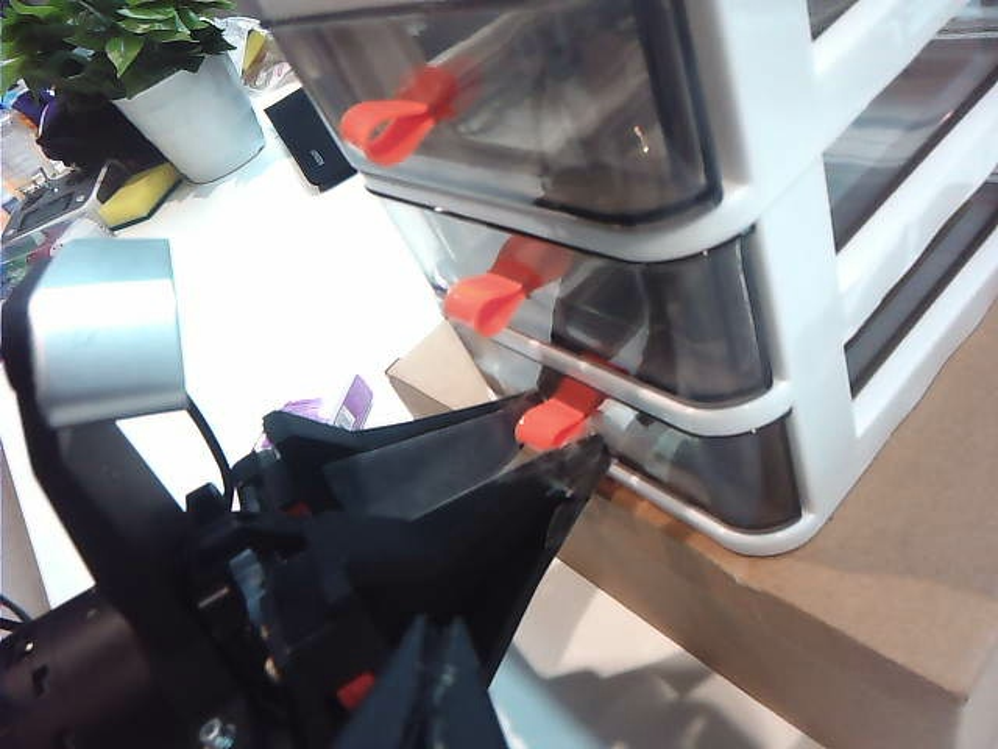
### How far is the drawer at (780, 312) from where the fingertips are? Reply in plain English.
approx 8.7 centimetres

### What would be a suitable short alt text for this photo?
Robot gripper reaching for a small storage unit

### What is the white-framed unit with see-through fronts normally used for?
Storing small items

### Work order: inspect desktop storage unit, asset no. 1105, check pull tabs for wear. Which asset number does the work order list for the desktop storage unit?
1105

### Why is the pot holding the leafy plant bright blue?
The pot holding the leafy plant is white, not bright blue.

